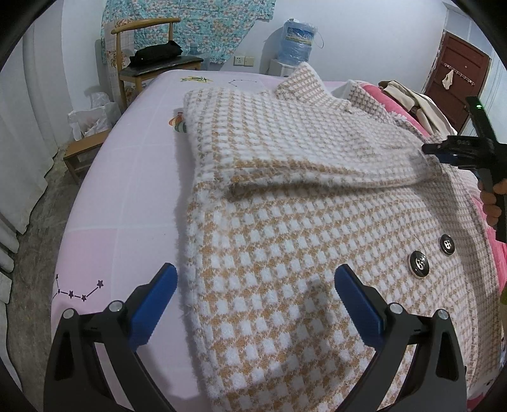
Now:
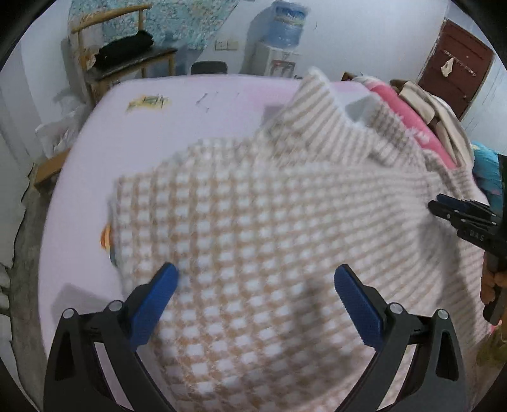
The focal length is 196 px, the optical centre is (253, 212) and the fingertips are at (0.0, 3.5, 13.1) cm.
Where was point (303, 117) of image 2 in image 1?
[294, 85]
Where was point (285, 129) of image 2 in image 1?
[284, 89]
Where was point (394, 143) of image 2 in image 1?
[367, 111]
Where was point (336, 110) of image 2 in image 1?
[319, 86]
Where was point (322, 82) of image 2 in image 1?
[309, 70]
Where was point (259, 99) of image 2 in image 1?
[270, 85]
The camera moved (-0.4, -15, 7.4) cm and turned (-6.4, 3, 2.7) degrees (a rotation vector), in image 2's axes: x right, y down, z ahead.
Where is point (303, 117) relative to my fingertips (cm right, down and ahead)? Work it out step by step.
Match in image 1: (294, 85)
Lens distortion: too large to triangulate
Estimated depth ≈ 17.5 cm
Right of the camera ≈ 5.0 cm
Down from the camera ≈ -9.6 cm
Offset = (right, down, depth) - fingertips = (5.0, -9.6, 17.5) - (0.0, 3.5, 13.1) = (5.0, -13.1, 4.4) cm
Between the fingers? no
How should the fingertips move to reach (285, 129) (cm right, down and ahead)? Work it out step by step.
Match in image 1: (284, 89)
Lens distortion: too large to triangulate
Estimated depth ≈ 17.2 cm
Right of the camera ≈ 3.1 cm
Down from the camera ≈ -7.9 cm
Offset = (right, down, depth) - fingertips = (3.1, -7.9, 17.2) - (0.0, 3.5, 13.1) = (3.1, -11.4, 4.1) cm
Between the fingers? no
